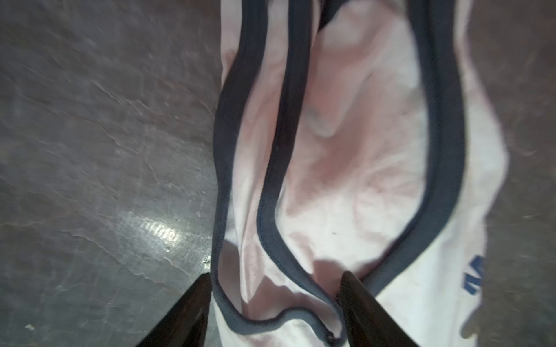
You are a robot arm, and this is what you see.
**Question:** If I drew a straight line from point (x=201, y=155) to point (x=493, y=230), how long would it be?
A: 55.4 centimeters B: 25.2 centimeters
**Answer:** B

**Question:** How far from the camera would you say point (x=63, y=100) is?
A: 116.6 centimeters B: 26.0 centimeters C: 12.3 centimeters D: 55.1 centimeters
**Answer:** C

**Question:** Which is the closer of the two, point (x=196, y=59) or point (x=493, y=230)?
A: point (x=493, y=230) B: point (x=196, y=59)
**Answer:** B

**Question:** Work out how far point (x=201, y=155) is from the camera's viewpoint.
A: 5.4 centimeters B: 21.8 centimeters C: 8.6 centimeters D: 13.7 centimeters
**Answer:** D

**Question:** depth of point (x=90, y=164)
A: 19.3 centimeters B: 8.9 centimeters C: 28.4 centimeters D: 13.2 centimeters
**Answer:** D

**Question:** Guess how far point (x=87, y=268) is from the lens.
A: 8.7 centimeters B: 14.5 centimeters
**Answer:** B

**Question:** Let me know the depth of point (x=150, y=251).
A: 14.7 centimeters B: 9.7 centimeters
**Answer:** A

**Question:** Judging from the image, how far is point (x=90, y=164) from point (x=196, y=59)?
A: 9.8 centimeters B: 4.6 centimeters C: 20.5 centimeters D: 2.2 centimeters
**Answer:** A

